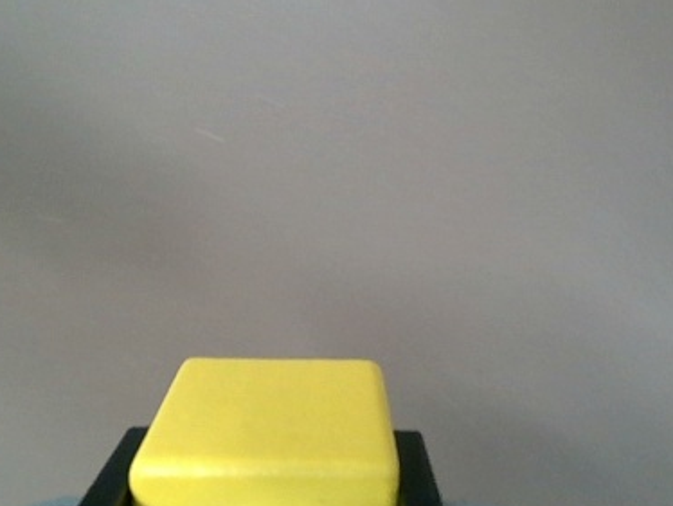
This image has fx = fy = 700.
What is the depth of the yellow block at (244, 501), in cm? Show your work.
Actual size ≈ 4.8 cm
Endpoints: (135, 501), (396, 501)
Size in pixels = 396 − 135 = 261 px
Distance = focal length × actual size ÷ size in pixels = 700 × 4.8 ÷ 261 = 12.9 cm
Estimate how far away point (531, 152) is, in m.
0.330
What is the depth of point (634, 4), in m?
0.316
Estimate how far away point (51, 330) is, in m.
0.368
